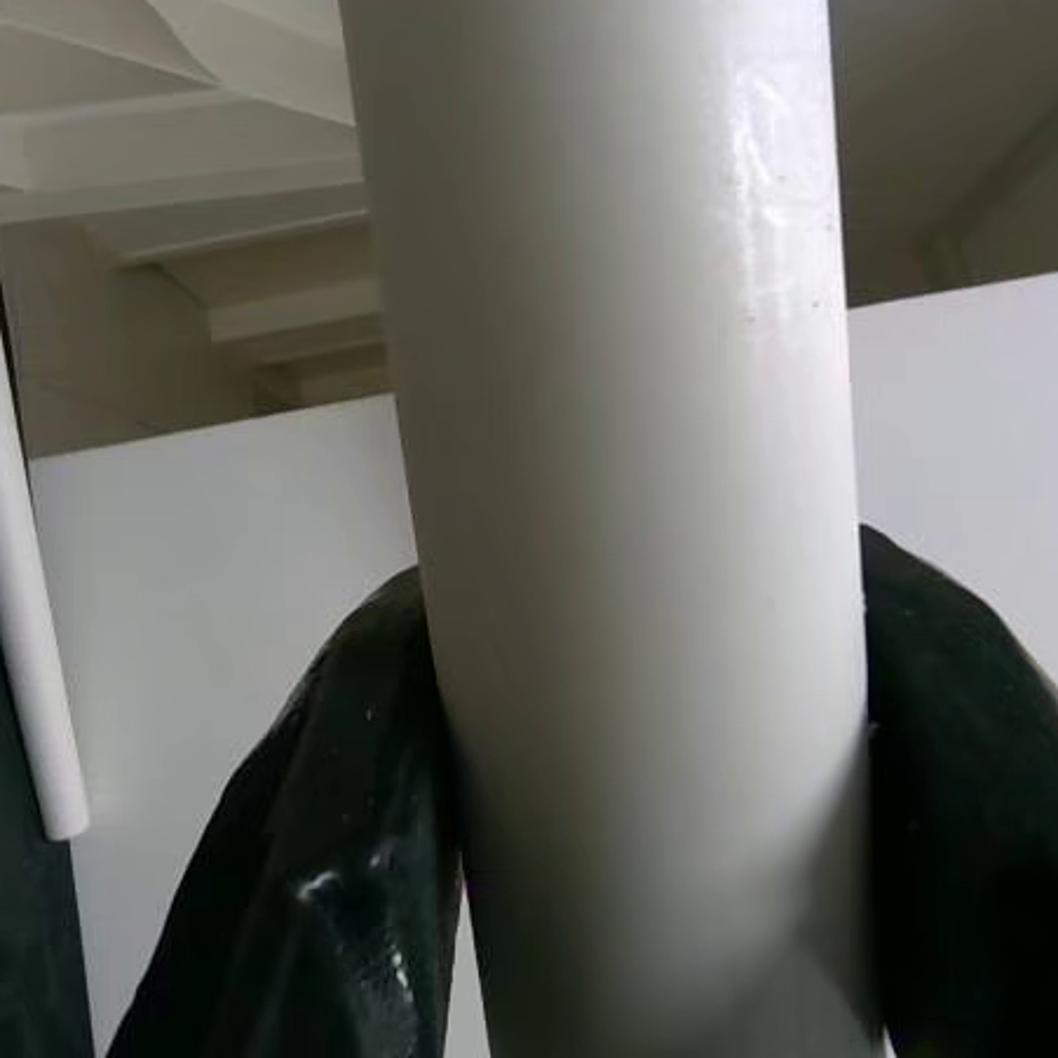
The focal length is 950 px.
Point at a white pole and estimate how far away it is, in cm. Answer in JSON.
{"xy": [599, 125], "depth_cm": 5.6}
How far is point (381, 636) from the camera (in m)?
0.074
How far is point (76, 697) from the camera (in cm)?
63.6
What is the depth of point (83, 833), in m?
0.611
